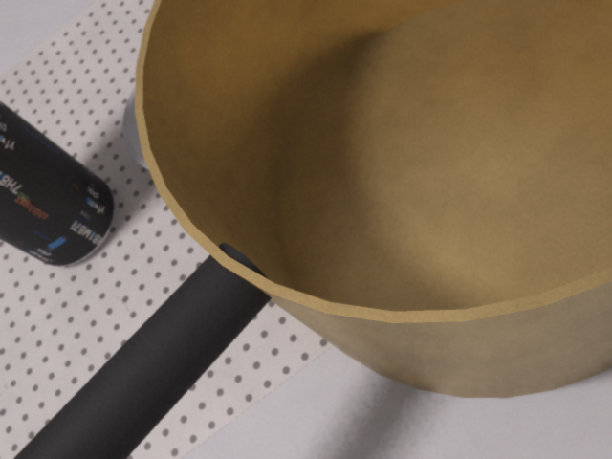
Along the viewing direction, how far away is the point at (76, 77)? [mm] No need to be exact. Answer: 417
Between the point at (102, 46) and the point at (163, 389), what's the distance? [mm] No need to be exact. Answer: 296
Depth to the point at (102, 46), please. [mm] No need to be exact. Answer: 420
quick check: the point at (533, 293) or the point at (82, 51) closer to cam? Answer: point at (533, 293)
Please tell me the depth of the point at (597, 228) as seen from the camera. [mm] No need to be exact. Answer: 272
If you stretched a string from the point at (191, 105) straight to the point at (597, 228), how long would it be? [mm] No need to be exact. Answer: 165
How far is the point at (163, 389) from me, looking through this camera? [mm] No need to be exact. Answer: 182
What is the distance between the camera and the point at (191, 105)? [mm] No need to be exact. Answer: 262
